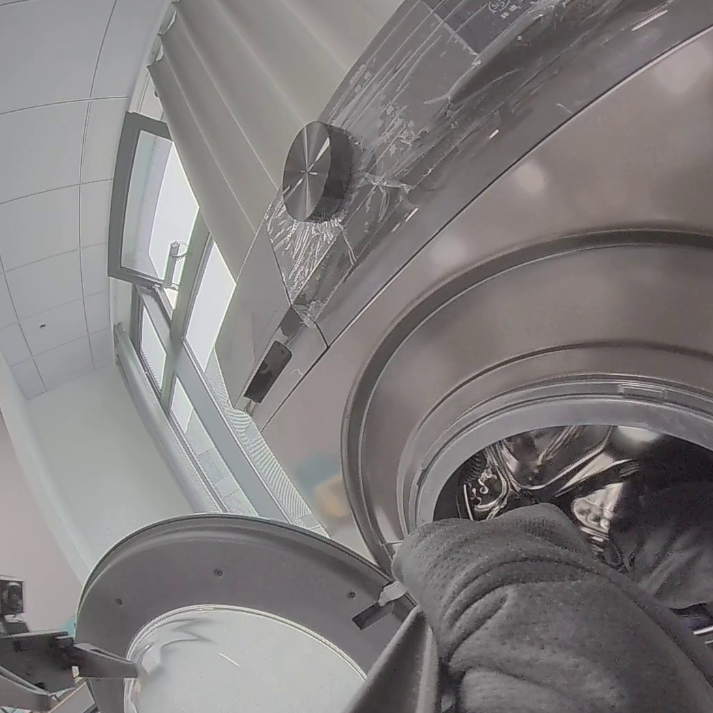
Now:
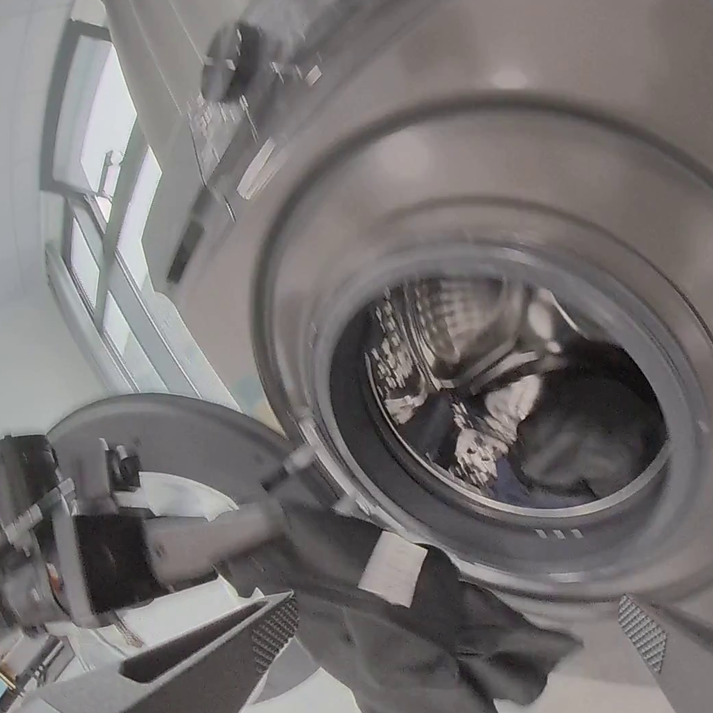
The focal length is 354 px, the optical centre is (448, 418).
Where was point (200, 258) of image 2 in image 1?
[287, 382]
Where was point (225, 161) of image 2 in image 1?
[316, 284]
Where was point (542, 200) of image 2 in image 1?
[699, 347]
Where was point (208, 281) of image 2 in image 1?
[295, 408]
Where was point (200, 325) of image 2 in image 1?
[283, 446]
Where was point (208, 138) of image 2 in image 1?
[293, 255]
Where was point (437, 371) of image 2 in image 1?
[518, 475]
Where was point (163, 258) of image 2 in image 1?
[242, 373]
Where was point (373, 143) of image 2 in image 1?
[490, 278]
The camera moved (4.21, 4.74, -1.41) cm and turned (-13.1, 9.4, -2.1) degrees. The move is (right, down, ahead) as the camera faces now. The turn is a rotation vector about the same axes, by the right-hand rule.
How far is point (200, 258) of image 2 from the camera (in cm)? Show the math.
Same point in image 1: (287, 382)
Lens distortion: too large to triangulate
Estimated depth ~ 26.9 cm
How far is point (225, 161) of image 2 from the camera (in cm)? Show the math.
Same point in image 1: (316, 284)
Lens distortion: too large to triangulate
Estimated depth ~ 19.0 cm
